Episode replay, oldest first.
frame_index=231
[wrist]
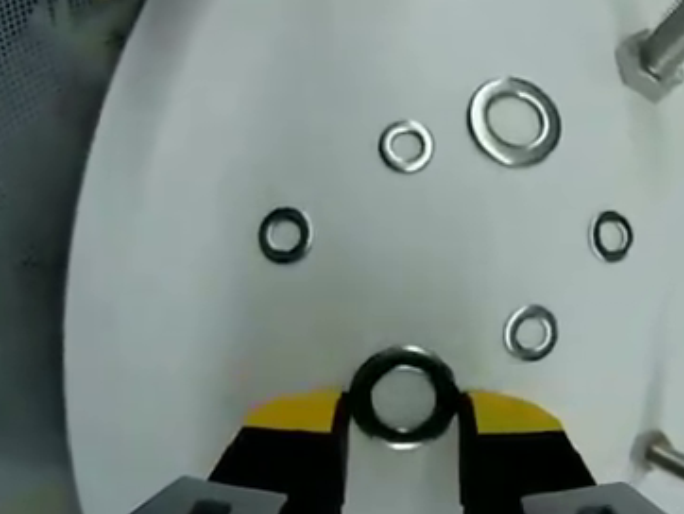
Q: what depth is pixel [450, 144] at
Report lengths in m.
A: 0.133
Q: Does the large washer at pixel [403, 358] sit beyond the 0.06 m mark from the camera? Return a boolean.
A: true
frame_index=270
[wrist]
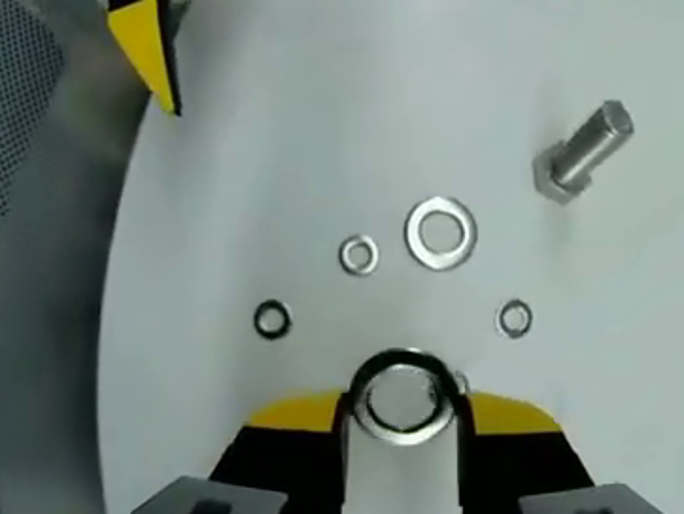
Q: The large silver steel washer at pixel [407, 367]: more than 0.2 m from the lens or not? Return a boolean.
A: false
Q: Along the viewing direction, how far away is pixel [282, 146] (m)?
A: 0.208
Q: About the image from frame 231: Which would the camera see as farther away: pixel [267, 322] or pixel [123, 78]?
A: pixel [123, 78]
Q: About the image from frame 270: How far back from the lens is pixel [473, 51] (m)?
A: 0.212
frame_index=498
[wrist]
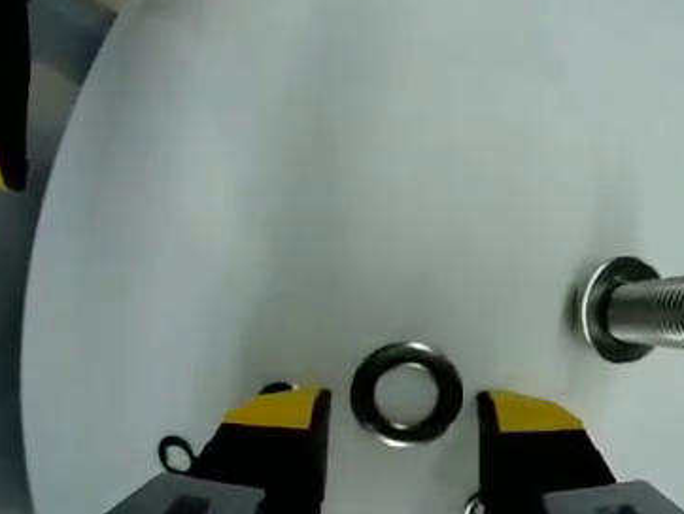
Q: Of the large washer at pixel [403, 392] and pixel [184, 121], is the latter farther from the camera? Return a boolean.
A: true
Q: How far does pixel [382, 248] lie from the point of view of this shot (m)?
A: 0.132
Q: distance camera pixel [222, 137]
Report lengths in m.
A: 0.145
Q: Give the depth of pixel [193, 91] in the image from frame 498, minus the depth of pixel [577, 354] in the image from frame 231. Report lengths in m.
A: 0.031
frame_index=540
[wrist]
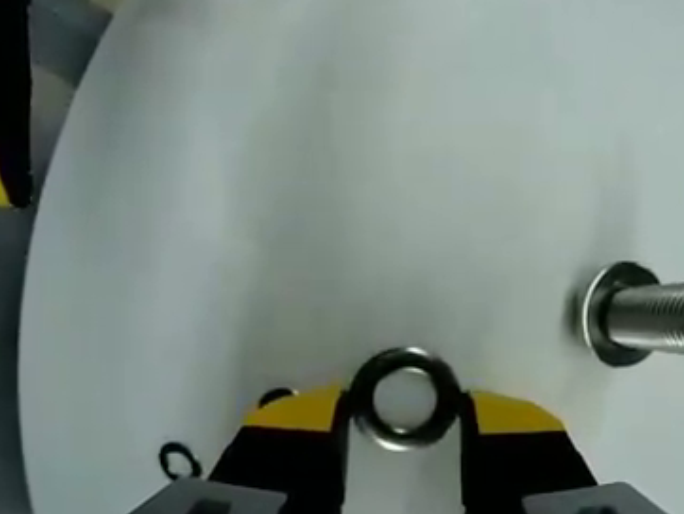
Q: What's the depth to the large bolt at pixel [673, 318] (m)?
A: 0.071
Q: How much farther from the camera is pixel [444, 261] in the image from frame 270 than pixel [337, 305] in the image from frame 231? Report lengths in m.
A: 0.058
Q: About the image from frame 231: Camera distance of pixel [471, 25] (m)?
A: 0.138
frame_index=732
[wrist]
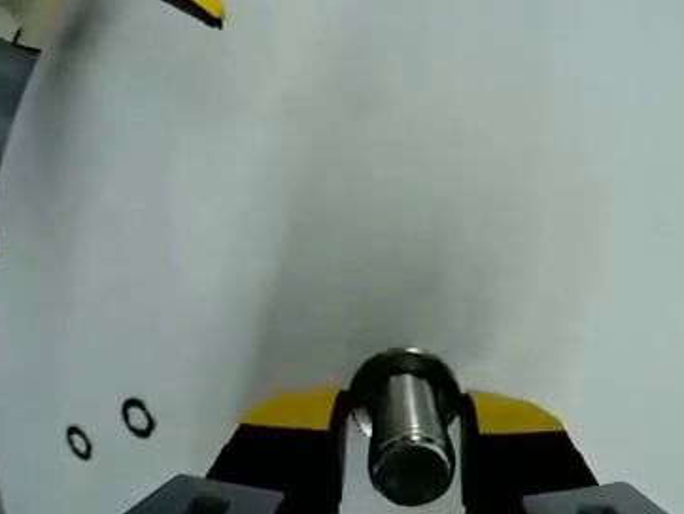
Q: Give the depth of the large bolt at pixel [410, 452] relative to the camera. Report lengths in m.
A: 0.078
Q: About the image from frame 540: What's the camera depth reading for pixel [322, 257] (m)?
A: 0.134
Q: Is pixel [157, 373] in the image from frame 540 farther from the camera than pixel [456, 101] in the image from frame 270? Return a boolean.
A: false
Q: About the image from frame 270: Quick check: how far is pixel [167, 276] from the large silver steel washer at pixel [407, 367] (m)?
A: 0.135
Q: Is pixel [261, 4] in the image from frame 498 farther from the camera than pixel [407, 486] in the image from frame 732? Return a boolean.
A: true
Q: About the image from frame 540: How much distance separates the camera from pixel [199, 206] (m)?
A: 0.141
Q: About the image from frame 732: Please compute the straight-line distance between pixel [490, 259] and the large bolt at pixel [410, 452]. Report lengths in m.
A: 0.083
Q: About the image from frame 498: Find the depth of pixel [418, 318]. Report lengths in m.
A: 0.128
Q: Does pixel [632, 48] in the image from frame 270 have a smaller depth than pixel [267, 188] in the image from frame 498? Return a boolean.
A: false
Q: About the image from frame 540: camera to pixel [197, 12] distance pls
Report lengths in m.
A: 0.153
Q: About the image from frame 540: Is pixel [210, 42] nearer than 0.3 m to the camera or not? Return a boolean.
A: true
